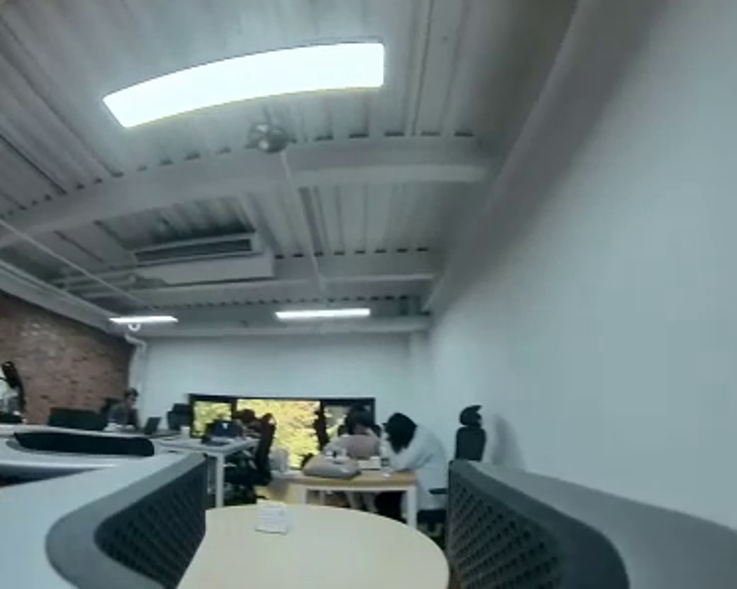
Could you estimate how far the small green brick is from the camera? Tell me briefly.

The camera can't see the small green brick from here.

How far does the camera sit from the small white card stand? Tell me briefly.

About 87 centimeters.

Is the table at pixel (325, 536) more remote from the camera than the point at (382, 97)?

no

